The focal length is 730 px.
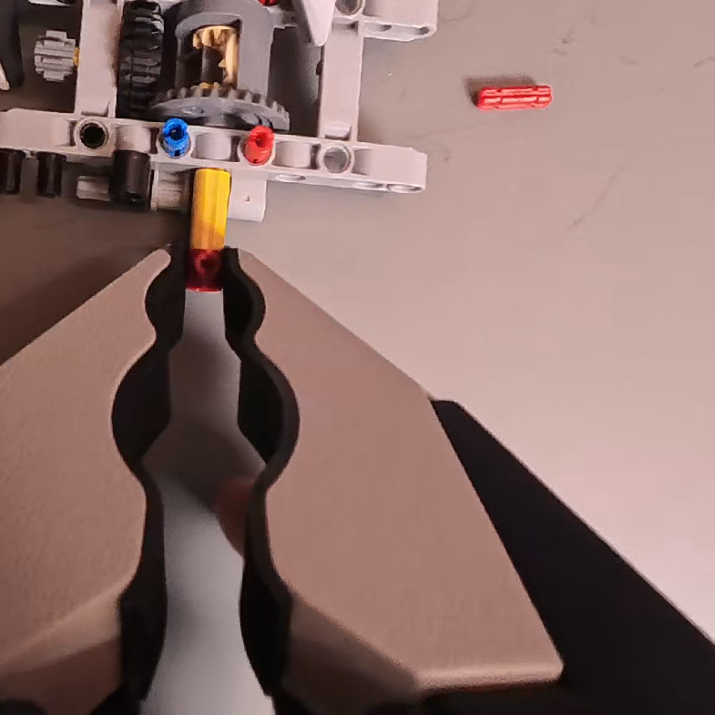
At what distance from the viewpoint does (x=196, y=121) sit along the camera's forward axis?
0.14m

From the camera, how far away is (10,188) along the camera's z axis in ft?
0.44

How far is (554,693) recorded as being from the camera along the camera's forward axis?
0.225 feet

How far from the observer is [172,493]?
0.501 feet

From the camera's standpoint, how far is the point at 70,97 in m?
0.15

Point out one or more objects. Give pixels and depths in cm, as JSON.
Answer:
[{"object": "yellow axle", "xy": [207, 205], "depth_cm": 13.9}]

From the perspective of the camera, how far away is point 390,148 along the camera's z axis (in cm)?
15.2

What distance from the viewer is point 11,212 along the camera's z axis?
0.15m

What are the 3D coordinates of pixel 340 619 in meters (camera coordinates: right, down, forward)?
(-0.003, 0.024, 0.070)

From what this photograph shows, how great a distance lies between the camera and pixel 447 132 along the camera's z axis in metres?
0.17
